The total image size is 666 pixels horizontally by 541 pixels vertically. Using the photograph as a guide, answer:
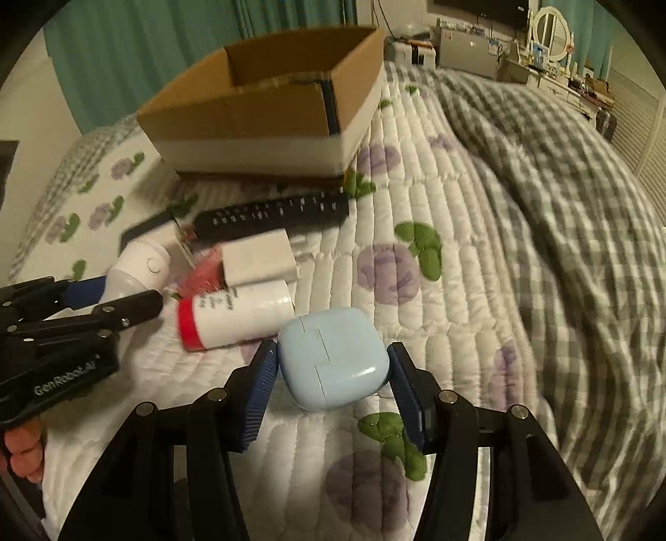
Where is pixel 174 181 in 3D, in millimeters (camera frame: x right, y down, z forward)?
(-205, -127, 269)

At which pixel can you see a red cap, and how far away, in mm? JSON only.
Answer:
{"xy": [189, 324], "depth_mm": 142}

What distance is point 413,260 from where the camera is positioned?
0.170 meters

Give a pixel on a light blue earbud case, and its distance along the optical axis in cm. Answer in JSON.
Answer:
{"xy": [333, 358], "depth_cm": 10.4}

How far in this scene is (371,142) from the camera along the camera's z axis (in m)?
0.236

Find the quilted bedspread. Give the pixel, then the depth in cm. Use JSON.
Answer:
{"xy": [416, 200], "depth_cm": 19.2}

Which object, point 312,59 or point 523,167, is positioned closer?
point 523,167

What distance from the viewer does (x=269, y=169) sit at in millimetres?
206

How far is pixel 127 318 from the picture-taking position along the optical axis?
10.7cm

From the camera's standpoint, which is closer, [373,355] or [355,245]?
[373,355]

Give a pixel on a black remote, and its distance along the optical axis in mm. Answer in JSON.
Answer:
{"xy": [275, 214], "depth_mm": 207}

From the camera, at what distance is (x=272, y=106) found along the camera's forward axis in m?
0.140

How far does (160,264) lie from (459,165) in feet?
0.844

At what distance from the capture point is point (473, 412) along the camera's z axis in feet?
0.203

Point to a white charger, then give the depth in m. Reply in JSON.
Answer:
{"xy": [260, 262], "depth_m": 0.180}

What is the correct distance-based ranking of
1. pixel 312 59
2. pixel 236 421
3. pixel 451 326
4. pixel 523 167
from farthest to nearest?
pixel 312 59 → pixel 523 167 → pixel 451 326 → pixel 236 421

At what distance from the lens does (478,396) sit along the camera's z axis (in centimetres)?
11.5

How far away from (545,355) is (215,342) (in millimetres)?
210

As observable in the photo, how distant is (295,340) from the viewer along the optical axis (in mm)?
112

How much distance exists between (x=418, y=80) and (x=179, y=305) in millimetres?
436

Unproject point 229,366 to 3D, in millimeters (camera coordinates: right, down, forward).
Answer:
(-68, 57, 154)

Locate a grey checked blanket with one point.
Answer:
[562,187]

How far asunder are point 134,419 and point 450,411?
9.6 cm
